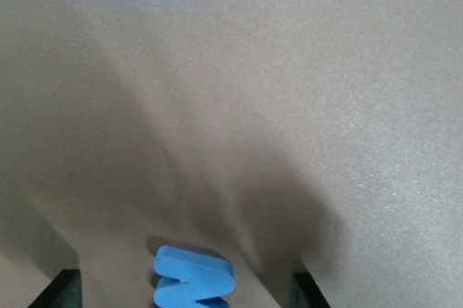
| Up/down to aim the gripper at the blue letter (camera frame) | up |
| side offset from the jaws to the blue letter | 0.2 inches to the right |
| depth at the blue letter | 5.5 inches |
